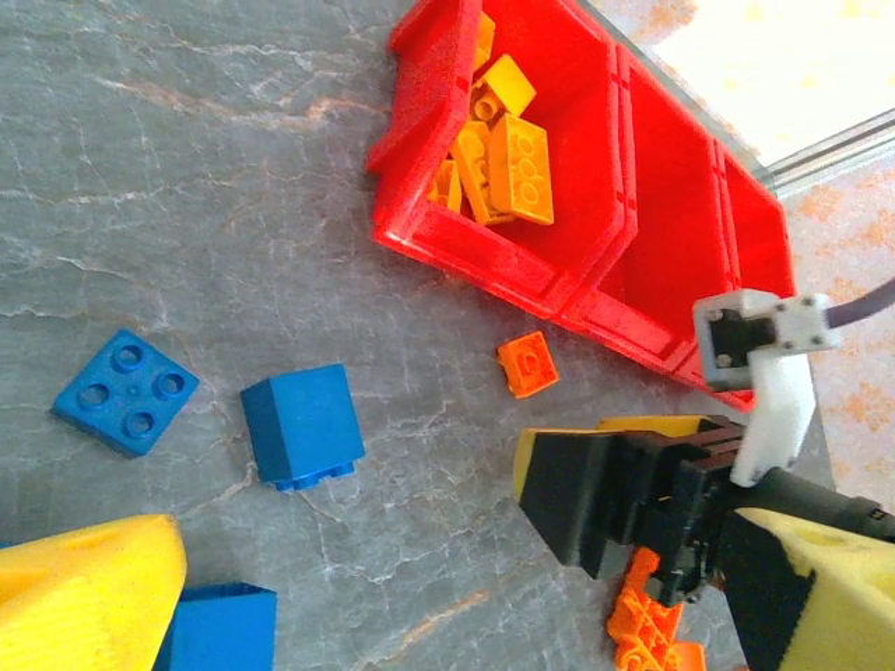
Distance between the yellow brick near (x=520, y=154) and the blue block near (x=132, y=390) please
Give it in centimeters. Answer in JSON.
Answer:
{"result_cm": 24}
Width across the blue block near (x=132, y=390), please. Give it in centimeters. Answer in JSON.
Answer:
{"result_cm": 3}
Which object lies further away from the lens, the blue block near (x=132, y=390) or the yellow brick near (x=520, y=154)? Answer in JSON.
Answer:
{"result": "yellow brick"}
